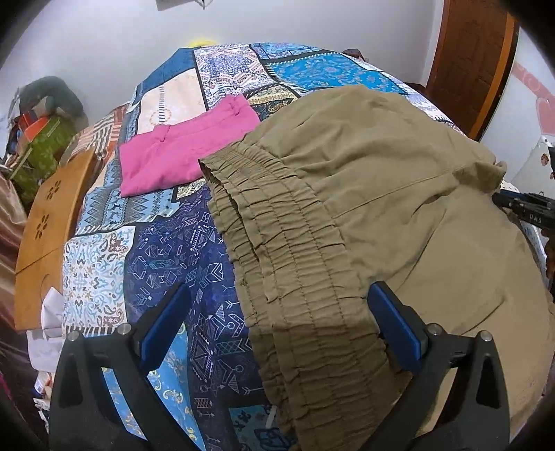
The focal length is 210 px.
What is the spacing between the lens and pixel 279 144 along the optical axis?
0.181 meters

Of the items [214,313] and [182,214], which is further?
[182,214]

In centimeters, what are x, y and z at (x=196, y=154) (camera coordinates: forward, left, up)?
(30.4, 12.8, 10.9)

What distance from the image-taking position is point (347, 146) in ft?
0.500

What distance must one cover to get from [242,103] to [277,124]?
0.515 feet

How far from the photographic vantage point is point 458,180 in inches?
5.73

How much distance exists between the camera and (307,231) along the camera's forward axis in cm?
12.2

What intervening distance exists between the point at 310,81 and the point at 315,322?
0.396 meters

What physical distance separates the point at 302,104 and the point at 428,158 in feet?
0.482

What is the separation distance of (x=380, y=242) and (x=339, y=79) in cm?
41.1

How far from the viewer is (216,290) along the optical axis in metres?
0.135

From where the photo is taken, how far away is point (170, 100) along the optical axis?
0.393 m

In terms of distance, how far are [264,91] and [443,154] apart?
327 mm

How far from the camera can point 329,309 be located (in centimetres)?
9.5

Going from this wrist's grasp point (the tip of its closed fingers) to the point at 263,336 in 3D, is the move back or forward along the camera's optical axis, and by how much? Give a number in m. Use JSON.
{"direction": "back", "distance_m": 0.029}

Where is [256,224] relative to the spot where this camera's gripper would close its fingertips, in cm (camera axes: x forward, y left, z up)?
(0.1, 1.3, 3.4)

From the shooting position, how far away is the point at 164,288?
0.185 metres

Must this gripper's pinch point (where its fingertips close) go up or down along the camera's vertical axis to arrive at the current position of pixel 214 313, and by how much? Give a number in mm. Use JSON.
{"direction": "down", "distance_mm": 24}

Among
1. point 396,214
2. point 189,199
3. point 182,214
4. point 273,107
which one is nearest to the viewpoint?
point 396,214

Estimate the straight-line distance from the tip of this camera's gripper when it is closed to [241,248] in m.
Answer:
0.032

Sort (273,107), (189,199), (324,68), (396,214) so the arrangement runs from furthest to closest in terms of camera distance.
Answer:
(324,68) → (273,107) → (189,199) → (396,214)

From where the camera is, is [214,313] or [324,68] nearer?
[214,313]

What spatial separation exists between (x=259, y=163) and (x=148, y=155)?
0.891 ft

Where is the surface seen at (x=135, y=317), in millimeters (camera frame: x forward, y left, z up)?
(166, 147, -96)

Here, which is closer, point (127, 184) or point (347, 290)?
point (347, 290)

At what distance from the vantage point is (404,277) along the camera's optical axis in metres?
0.100

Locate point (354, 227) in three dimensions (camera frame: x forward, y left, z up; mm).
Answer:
(119, -44, -2)
